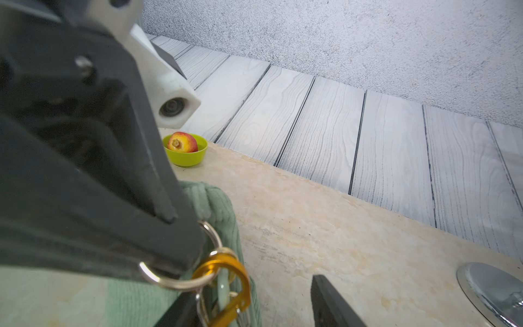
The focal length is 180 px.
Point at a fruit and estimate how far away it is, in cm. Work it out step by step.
Position in the image: (182, 142)
Edges: (182, 152), (183, 132)
Apparent span = √((183 - 182)² + (152 - 132)²) = 20 px
Actual span ≈ 4.3 cm
Depth = focal length × actual span / apparent span = 180 × 4.3 / 20 = 38.7 cm
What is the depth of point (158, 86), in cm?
10.7
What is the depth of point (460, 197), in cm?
43.5
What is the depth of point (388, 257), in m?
0.352
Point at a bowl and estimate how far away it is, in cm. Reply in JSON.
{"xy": [188, 159], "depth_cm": 41.6}
